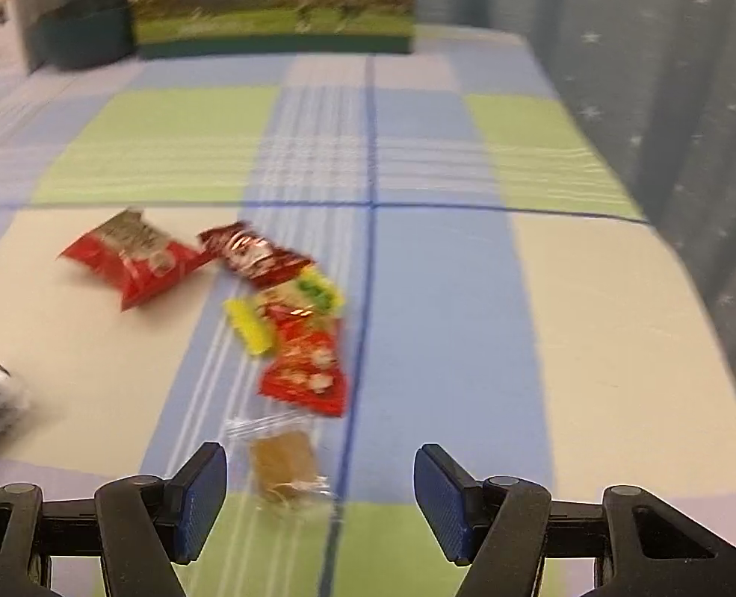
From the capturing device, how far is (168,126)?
382mm

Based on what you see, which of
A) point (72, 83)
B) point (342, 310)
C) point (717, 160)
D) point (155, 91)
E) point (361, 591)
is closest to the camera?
point (361, 591)

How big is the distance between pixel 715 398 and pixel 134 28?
0.57 m

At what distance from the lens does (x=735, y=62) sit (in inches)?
27.34

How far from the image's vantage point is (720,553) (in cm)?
6.4

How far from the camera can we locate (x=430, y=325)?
0.24m

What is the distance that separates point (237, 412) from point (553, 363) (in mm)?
131

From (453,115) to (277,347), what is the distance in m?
0.26

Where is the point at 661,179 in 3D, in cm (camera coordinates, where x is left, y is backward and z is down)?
(-51.2, -86.3, -20.9)

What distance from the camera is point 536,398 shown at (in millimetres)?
215

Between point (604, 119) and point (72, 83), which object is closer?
point (72, 83)

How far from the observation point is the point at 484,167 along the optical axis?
0.34 metres

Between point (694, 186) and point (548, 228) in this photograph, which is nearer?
point (548, 228)

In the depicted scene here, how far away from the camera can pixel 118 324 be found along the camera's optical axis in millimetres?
237

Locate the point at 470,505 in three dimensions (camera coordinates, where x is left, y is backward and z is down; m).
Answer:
(-0.019, -0.095, 0.037)

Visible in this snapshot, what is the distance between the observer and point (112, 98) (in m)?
0.43

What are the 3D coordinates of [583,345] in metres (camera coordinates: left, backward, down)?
(-0.097, -0.237, 0.020)

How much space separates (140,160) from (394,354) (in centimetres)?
23.1

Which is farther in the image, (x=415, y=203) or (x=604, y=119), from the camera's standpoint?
(x=604, y=119)

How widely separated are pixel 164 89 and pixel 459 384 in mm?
373

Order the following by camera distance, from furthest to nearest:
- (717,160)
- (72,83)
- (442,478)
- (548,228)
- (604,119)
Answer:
(717,160) → (604,119) → (72,83) → (548,228) → (442,478)

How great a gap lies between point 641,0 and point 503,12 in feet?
0.64

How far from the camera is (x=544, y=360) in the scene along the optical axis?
23.0 cm
